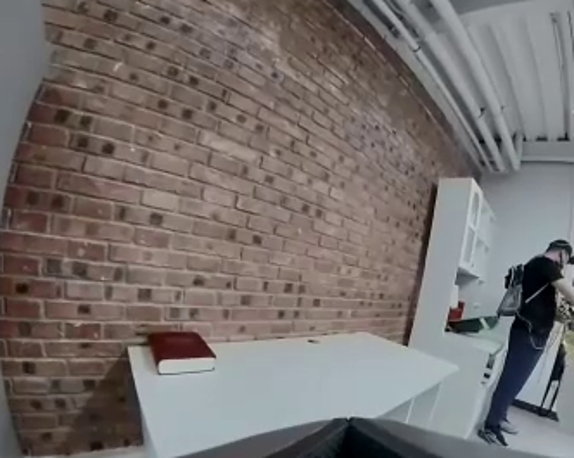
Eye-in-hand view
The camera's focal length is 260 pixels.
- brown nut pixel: Not in frame.
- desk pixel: (287, 375)
